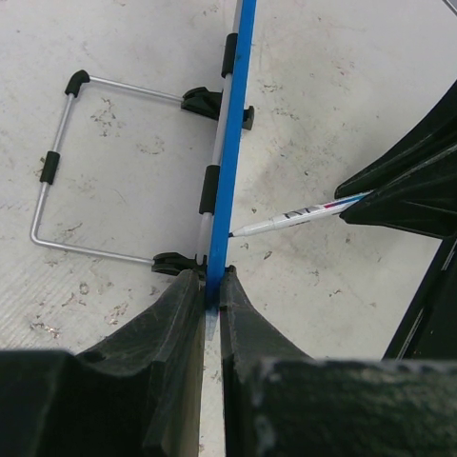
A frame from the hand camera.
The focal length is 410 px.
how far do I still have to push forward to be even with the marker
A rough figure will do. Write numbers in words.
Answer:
Four inches
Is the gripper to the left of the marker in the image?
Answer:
Yes
